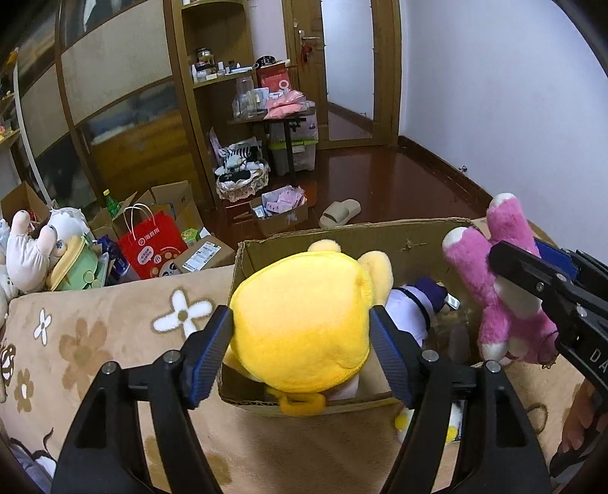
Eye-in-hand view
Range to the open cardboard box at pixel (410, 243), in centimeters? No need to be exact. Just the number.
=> 23
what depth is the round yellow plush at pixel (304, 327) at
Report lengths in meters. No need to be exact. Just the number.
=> 0.10
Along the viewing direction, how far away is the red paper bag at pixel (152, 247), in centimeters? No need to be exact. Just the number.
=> 73
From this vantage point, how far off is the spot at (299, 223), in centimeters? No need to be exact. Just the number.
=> 108
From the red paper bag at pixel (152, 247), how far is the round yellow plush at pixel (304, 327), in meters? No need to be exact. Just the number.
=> 0.83
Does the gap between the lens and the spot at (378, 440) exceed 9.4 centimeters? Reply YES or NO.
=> YES
